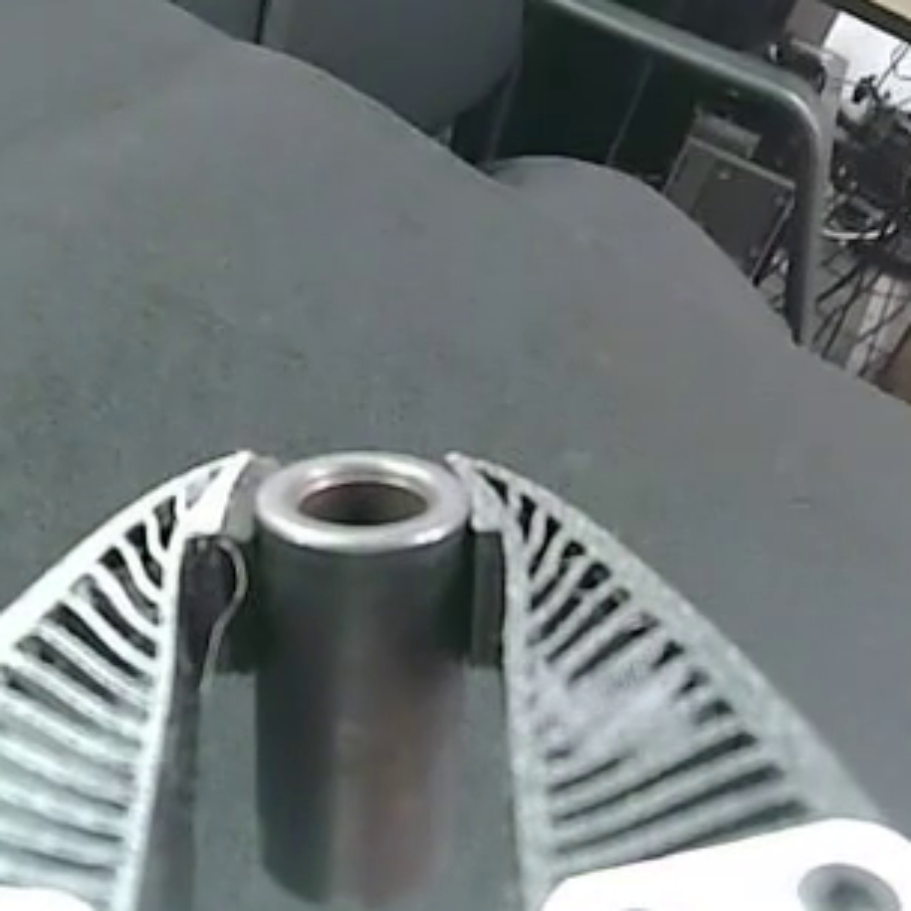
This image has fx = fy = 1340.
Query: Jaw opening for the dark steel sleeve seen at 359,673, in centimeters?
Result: 1.9 cm
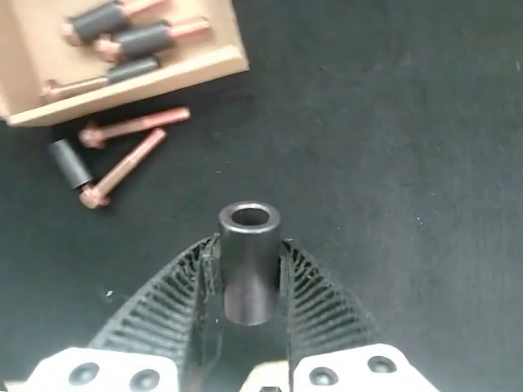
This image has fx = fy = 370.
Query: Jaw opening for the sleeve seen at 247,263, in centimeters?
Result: 1.9 cm
